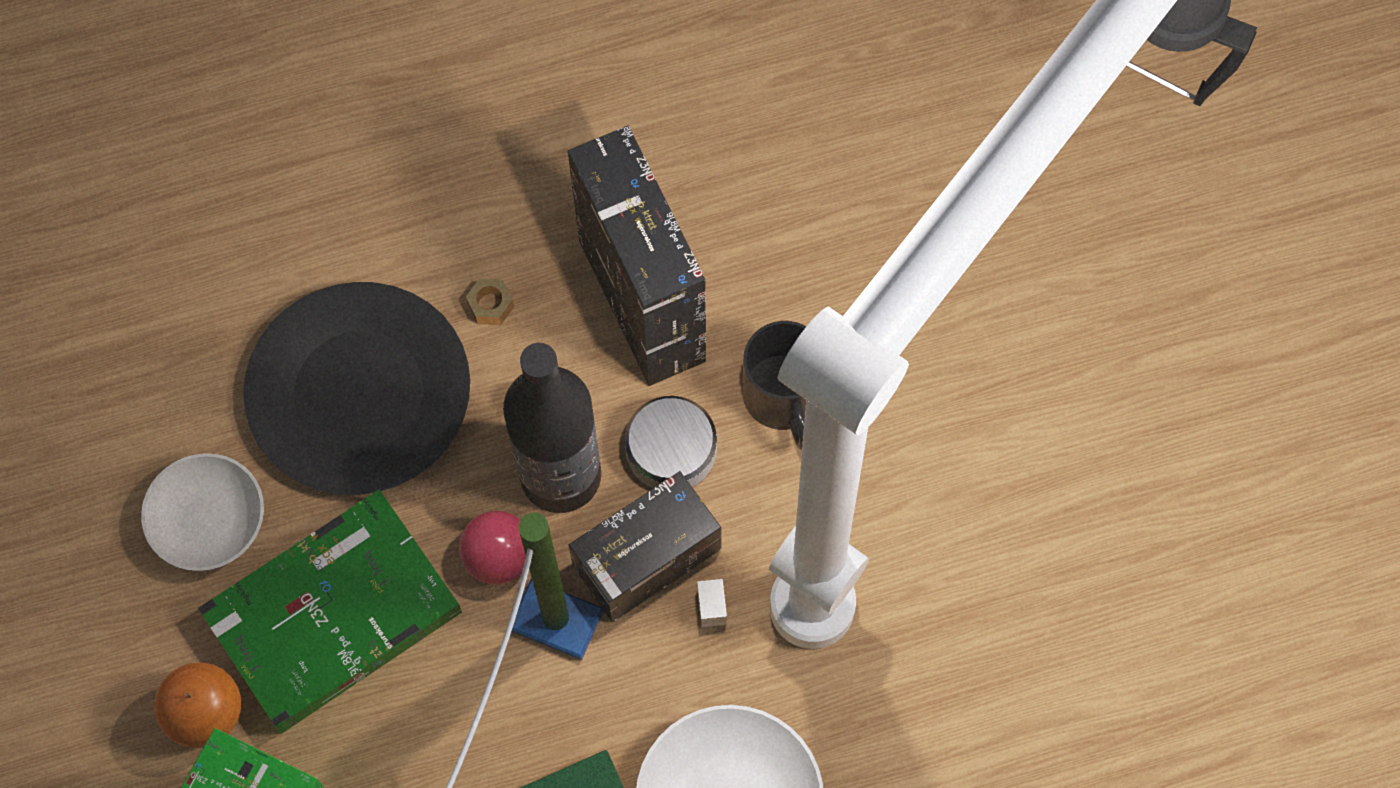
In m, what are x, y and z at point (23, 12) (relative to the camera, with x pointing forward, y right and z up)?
(2.368, -0.675, 0.381)

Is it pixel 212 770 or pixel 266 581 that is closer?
pixel 212 770

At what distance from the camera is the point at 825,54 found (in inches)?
92.46

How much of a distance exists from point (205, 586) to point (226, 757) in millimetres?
259

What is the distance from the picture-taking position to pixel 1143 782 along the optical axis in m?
2.103

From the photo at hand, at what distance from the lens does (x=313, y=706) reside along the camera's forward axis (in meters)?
2.111

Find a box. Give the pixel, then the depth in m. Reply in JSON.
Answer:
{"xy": [639, 255], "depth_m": 2.055}

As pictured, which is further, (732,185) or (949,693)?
(732,185)

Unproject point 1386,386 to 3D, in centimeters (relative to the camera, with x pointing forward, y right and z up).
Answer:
(222.8, 64.4, 0.7)

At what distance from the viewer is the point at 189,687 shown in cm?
206.5

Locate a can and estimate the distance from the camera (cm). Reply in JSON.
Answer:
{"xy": [670, 441], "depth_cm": 217.5}

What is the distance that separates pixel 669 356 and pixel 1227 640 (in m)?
0.568

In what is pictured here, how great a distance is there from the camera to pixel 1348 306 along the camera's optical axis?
2255 millimetres

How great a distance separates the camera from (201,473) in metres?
2.192

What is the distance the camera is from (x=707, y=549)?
2144 mm

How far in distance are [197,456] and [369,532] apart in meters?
0.178

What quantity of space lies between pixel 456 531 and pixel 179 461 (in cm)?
26.2

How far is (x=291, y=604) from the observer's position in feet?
6.988

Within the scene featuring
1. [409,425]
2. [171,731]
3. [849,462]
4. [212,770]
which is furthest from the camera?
[409,425]
